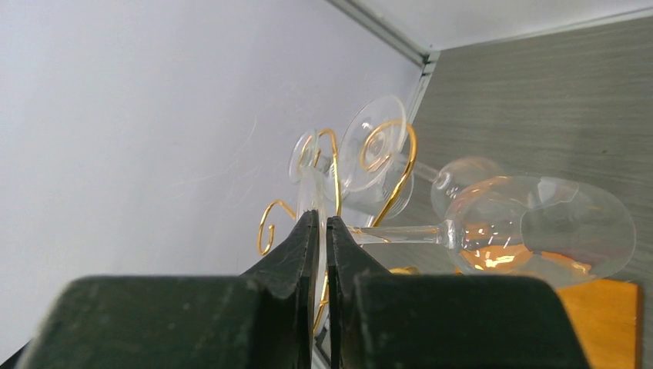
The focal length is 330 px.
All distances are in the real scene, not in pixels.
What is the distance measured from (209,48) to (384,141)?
479 mm

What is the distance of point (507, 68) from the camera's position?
0.564m

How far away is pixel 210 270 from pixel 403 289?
2.257 ft

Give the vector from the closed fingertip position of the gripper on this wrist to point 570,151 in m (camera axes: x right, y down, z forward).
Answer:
(0.326, -0.063, 0.290)

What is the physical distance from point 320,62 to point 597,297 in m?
0.581

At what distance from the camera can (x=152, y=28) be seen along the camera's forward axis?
529 millimetres

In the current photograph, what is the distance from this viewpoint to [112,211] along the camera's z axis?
21.86 inches

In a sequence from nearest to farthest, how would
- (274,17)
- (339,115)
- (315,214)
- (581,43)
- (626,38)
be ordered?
(315,214) → (626,38) → (581,43) → (274,17) → (339,115)

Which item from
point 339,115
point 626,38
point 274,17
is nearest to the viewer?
point 626,38

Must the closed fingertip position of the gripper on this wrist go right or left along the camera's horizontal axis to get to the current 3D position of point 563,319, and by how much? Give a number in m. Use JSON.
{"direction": "right", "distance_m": 0.027}

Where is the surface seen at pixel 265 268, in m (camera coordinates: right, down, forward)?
(-0.016, 0.022, 0.086)

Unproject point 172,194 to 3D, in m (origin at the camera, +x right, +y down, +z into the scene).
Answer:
(-0.281, 0.017, 0.596)

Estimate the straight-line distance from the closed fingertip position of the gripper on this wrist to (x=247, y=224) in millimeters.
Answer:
554

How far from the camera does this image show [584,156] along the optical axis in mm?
424

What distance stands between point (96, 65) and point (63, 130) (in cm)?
11.1

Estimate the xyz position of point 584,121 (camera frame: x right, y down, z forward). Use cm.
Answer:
(34.0, -8.6, 43.8)

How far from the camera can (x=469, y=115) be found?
599 mm

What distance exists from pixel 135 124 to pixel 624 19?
0.728m

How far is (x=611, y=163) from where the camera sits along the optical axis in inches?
15.68

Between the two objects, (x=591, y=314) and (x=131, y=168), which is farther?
(x=131, y=168)

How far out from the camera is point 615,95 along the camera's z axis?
0.418 meters

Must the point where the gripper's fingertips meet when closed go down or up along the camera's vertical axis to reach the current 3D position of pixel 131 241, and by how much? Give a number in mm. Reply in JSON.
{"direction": "down", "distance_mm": 82}

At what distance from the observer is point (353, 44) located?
70.5cm

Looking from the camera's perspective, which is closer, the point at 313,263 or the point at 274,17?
the point at 313,263

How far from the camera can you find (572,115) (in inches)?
17.81

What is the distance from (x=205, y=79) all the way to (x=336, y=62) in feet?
0.883

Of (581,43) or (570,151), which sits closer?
(570,151)
